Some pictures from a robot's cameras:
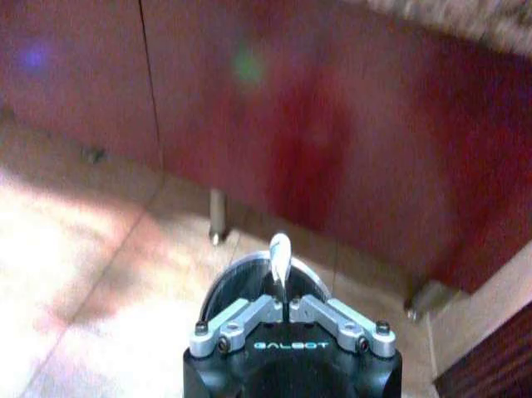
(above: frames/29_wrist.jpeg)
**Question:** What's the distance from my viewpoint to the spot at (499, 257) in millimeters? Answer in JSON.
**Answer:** {"answer_mm": 542}

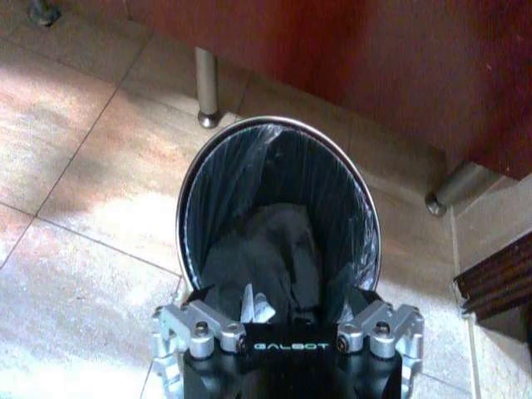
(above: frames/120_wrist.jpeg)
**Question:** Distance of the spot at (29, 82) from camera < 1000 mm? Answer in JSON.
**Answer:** {"answer": true}

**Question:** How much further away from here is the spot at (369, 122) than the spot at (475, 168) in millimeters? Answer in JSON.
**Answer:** {"answer_mm": 187}

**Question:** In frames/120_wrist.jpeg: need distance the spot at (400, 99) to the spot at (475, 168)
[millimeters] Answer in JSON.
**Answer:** {"answer_mm": 248}

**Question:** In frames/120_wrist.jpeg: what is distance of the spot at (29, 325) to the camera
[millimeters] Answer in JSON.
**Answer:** {"answer_mm": 452}

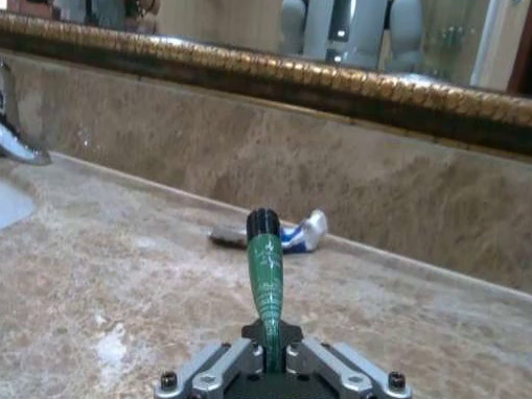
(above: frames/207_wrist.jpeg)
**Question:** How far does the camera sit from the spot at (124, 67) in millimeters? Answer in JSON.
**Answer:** {"answer_mm": 568}

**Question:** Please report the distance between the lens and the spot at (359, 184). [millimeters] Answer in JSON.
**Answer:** {"answer_mm": 484}

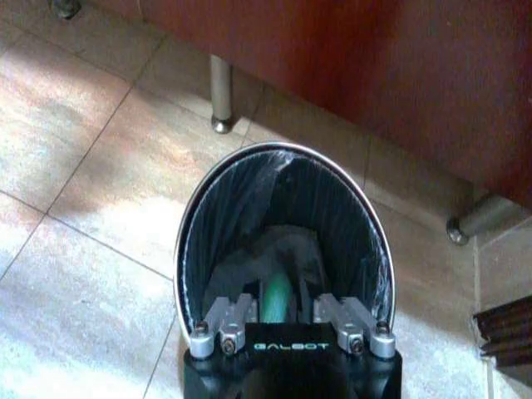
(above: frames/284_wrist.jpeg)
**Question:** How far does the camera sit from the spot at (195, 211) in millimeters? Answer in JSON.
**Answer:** {"answer_mm": 285}

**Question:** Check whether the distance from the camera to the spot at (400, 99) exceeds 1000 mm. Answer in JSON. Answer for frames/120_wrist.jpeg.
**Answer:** {"answer": false}

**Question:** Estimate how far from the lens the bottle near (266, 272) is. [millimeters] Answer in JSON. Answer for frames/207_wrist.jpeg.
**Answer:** {"answer_mm": 223}

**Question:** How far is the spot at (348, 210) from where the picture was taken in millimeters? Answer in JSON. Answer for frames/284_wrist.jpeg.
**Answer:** {"answer_mm": 337}

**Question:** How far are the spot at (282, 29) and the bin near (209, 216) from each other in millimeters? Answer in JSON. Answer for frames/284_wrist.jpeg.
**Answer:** {"answer_mm": 236}

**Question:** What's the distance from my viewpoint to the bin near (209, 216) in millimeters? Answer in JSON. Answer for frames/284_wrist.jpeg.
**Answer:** {"answer_mm": 322}

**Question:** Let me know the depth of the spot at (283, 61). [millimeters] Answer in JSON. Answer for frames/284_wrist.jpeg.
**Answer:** {"answer_mm": 432}

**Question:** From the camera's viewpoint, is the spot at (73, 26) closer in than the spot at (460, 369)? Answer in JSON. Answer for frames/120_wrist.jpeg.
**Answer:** {"answer": false}

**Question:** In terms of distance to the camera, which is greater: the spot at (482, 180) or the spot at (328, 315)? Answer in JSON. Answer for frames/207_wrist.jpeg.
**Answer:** {"answer": "spot at (482, 180)"}

